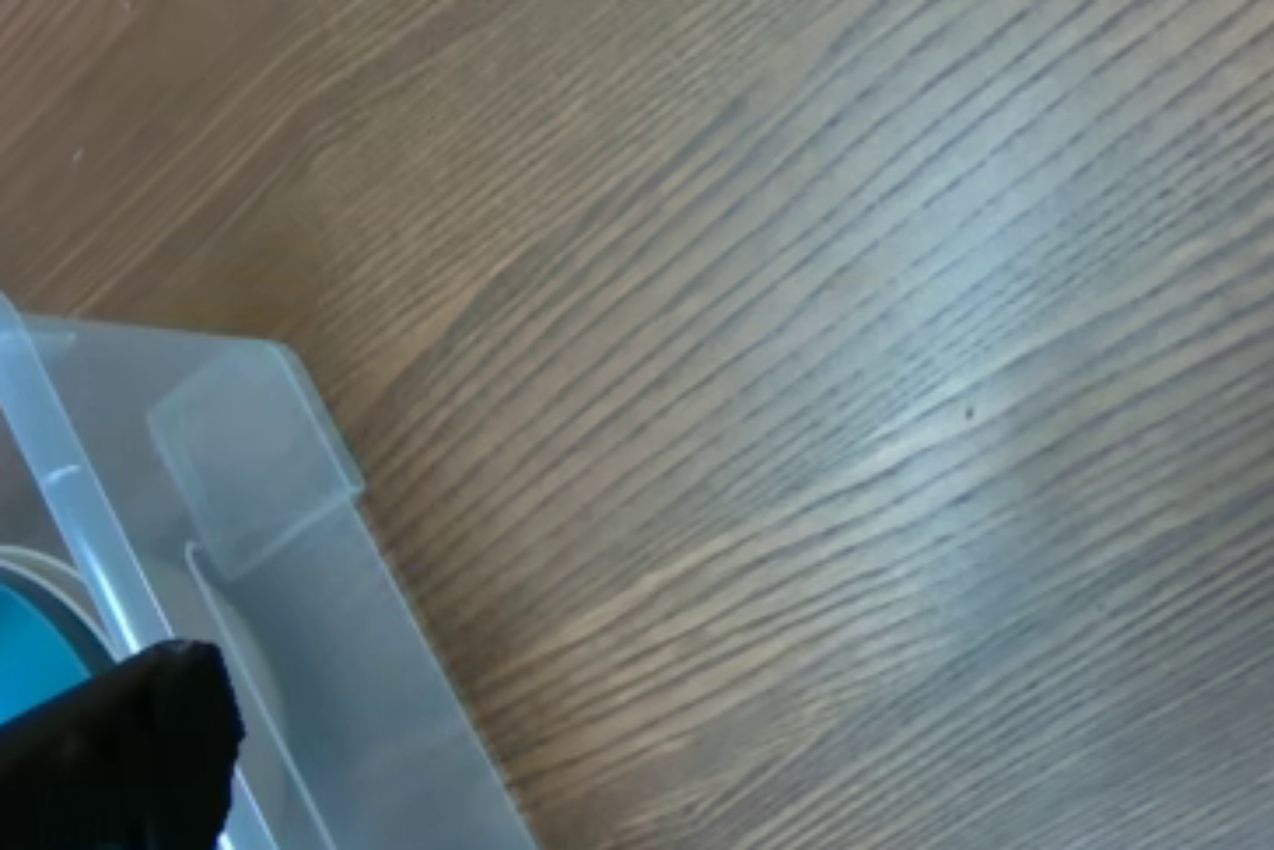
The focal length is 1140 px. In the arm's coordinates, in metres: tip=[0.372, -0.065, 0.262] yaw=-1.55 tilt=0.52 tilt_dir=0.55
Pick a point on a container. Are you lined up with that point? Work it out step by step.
Container: pixel (47, 449)
Spot straight below the gripper: (1004, 416)
Offset right in the image ≈ -0.239 m
Offset up in the image ≈ -0.005 m
Image right, in the arm's axes = (cos(yaw), sin(yaw)) = (cos(-1.55), sin(-1.55)) = (0.021, -1.000)
Image up, in the arm's axes = (-sin(yaw), cos(yaw)) = (1.000, 0.021)
Move = offset right * image right + offset up * image up = -0.239 * (0.021, -1.000) + (-0.005) * (1.000, 0.021) = (-0.010, 0.239) m
New position = tip + move = (0.372, -0.065) + (-0.010, 0.239) = (0.362, 0.174) m
Distance to move = sqrt((-0.010)^2 + 0.239^2) = 0.239 m
Lined up (within 0.02 m)? 0.239 >= 0.02, so no
